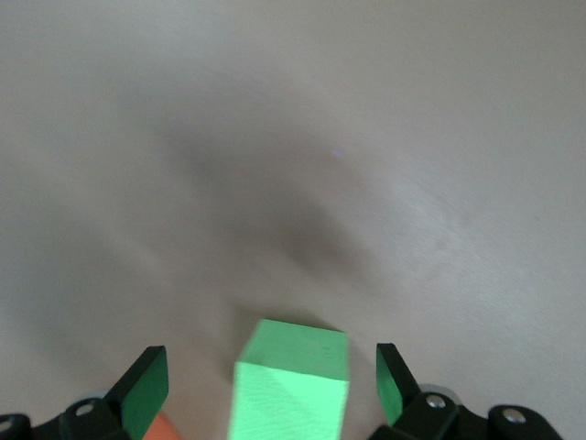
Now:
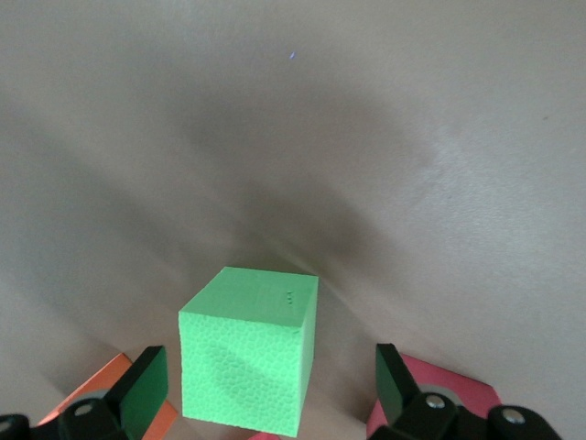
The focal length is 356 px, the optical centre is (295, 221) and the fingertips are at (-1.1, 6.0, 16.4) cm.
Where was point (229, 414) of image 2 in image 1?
out of view
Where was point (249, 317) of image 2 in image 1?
[298, 369]
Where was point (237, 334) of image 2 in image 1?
[289, 384]
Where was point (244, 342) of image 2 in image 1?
[295, 391]
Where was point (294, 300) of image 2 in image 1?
[331, 354]
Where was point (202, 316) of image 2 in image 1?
[258, 367]
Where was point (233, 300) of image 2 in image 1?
[281, 352]
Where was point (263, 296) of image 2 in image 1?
[305, 350]
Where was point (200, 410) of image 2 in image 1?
out of view
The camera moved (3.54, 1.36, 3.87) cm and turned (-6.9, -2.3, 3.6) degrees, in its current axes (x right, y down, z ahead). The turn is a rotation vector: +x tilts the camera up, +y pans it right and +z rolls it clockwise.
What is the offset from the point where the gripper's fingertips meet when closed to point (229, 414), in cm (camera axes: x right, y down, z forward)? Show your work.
Same point in image 1: out of view, so can't triangulate
Estimated depth ≈ 16.7 cm
Right of the camera = (x − centre x) × depth ÷ focal length = (229 − 295) × 16.7 ÷ 356 = -3.1 cm
Down from the camera = (y − centre y) × depth ÷ focal length = (414 − 221) × 16.7 ÷ 356 = 9.1 cm
From the fingertips = (right, down, depth) − fingertips = (-3.1, 9.1, 16.7) − (-1.1, 6.0, 16.4) = (-2.0, 3.1, 0.3) cm
Between the fingers? no
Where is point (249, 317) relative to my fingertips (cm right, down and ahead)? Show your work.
Same point in image 1: (298, 369)
Lens distortion: small
With the camera's turn undone = (298, 369) rotated by (6.9, 2.3, -3.6) degrees = (320, 320)
Parallax in x = 320 − 249 = 71 px
Pixels from centre = 320 − 295 = 25 px
Depth = (focal length × move right − pixels from centre × move ahead) ÷ parallax = (356 × 3.54 − 25 × 3.87) ÷ 71 = (1260.24 − 96.75) ÷ 71 = 1163.49 ÷ 71 = 16.4 cm
Right of the camera = (x − centre x) × depth ÷ focal length = (249 − 295) × 16.4 ÷ 356 = -2.1 cm
Down from the camera = (y − centre y) × depth ÷ focal length = (317 − 221) × 16.4 ÷ 356 = 4.4 cm
From the fingertips = (right, down, depth) − fingertips = (-2.1, 4.4, 16.4) − (-1.1, 6.0, 16.4) = (-1.0, -1.6, 0.0) cm
Between the fingers? maybe
